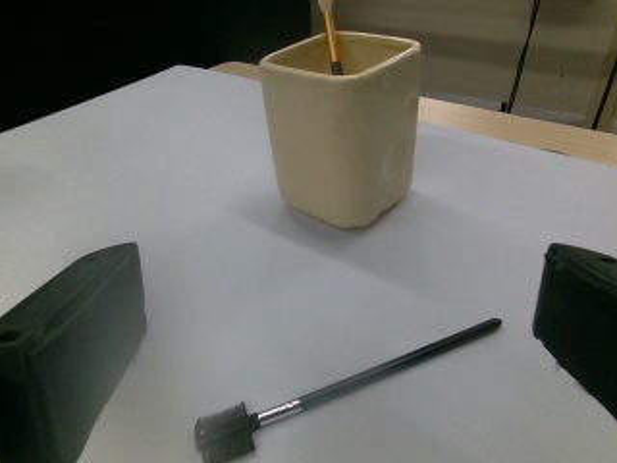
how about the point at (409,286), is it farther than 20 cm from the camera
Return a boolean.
True
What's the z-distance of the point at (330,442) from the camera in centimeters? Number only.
18.3
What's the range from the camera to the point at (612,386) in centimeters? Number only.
7.5
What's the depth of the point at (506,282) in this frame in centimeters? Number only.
24.4
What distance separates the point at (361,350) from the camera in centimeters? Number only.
21.8
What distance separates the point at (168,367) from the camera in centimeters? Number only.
22.0
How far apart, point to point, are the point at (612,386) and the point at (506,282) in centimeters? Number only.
18.0
